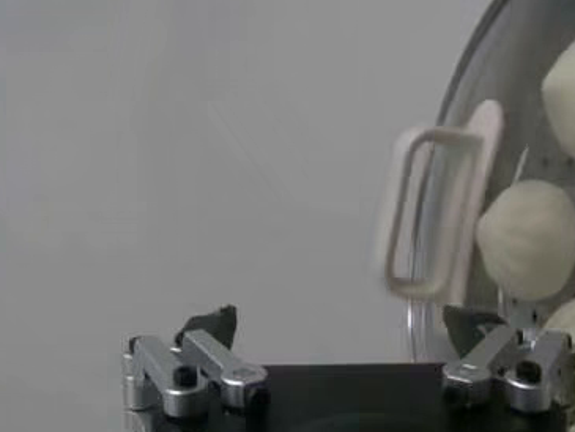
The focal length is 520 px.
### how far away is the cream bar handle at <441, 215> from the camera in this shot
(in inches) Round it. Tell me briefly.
Roughly 15 in.

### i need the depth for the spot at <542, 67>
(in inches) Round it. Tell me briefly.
Approximately 13 in.

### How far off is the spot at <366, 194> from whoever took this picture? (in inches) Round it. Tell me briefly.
Roughly 23 in from the viewpoint.

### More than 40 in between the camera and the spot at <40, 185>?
Nope

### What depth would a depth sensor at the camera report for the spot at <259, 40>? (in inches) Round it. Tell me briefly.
Depth: 22 in.

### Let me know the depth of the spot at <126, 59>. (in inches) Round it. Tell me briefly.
22 in.

